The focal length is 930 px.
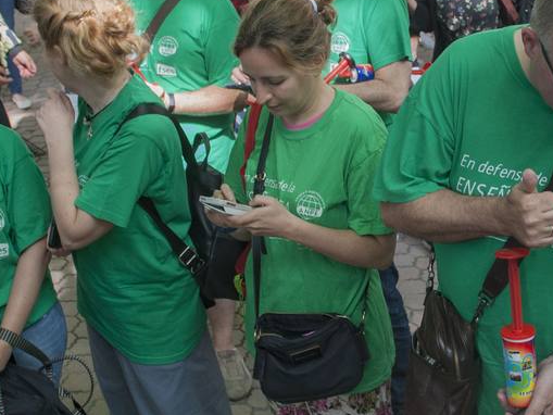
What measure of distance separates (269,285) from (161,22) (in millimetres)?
1421

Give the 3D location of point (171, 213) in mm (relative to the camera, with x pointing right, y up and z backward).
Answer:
(-316, -15, -2896)

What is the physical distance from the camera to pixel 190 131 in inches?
149

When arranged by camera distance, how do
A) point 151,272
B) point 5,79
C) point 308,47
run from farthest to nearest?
1. point 5,79
2. point 151,272
3. point 308,47

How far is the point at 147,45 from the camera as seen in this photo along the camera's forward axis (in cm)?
291

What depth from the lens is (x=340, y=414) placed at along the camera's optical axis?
111 inches

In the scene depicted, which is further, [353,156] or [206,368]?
[206,368]

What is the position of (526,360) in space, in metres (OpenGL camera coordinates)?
(0.58, -0.35, -2.12)

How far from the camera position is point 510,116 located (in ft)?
7.17

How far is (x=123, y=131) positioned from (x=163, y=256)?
42cm

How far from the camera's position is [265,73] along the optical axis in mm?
2489

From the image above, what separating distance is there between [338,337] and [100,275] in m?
0.80

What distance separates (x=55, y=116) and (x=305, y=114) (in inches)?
28.7

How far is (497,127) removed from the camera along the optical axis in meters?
2.21

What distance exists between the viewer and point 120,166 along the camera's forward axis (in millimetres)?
2711

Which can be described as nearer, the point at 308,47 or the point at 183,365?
the point at 308,47

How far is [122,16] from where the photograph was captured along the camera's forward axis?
2.75 m

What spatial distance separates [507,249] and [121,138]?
1.18m

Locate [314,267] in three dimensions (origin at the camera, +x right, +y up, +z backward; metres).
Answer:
(0.11, -0.17, -2.67)

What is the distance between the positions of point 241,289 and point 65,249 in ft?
1.79

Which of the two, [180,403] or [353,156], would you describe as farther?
[180,403]

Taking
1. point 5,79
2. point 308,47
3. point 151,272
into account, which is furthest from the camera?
point 5,79

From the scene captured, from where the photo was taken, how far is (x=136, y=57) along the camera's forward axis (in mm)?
2801
